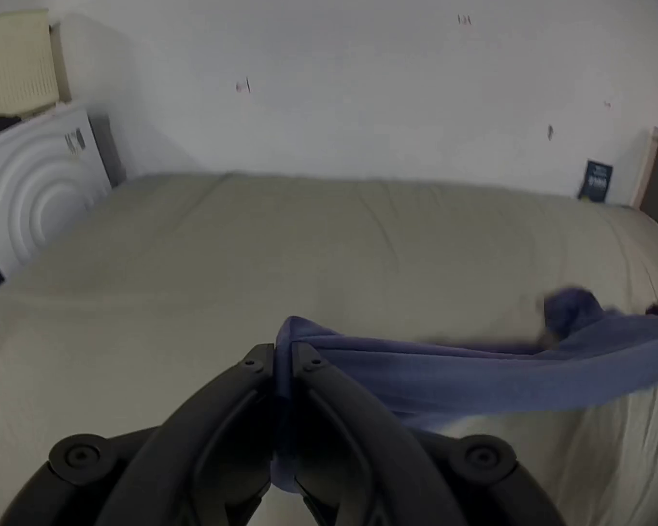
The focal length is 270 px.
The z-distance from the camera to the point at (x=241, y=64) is 635 mm.
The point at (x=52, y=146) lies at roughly 511 mm from the camera.
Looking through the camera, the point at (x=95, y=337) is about 275 mm away.
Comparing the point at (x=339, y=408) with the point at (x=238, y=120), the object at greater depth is the point at (x=238, y=120).
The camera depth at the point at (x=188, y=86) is 679 mm.
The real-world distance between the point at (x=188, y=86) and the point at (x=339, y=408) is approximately 973 mm.
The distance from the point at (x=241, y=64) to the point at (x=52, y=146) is 698 mm.
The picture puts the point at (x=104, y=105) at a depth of 703 mm.
